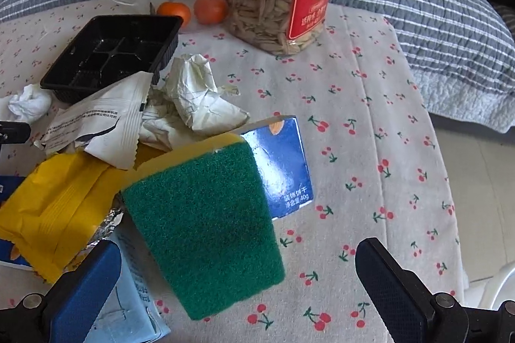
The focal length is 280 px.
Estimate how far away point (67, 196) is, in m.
0.12
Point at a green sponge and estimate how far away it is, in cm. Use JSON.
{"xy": [201, 213], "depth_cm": 11.3}
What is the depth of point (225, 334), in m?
0.14
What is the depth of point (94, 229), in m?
0.12
